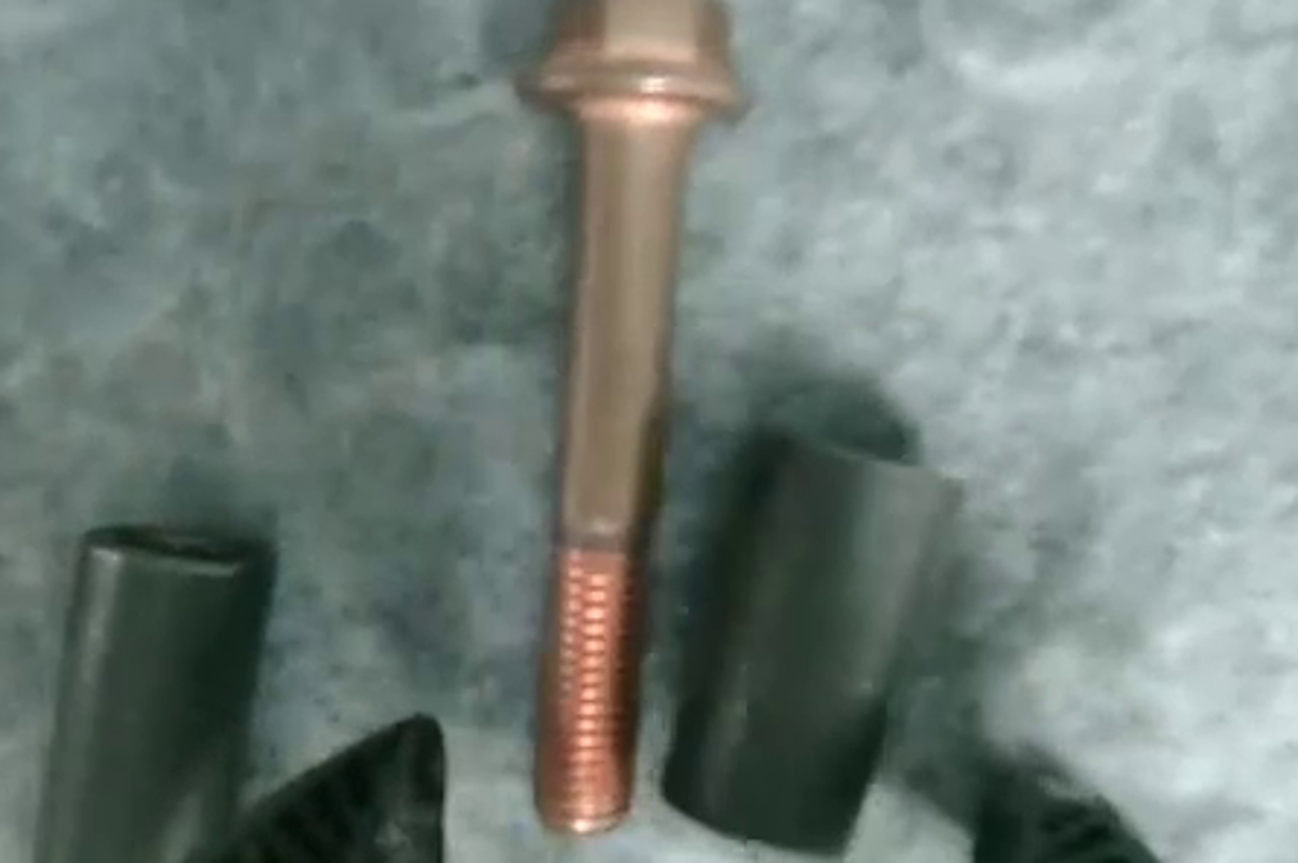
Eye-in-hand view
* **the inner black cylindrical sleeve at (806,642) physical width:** 1.8 centimetres
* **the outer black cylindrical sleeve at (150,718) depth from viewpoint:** 11.8 centimetres
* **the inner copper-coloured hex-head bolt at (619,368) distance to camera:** 11.5 centimetres
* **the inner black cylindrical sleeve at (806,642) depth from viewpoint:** 11.0 centimetres
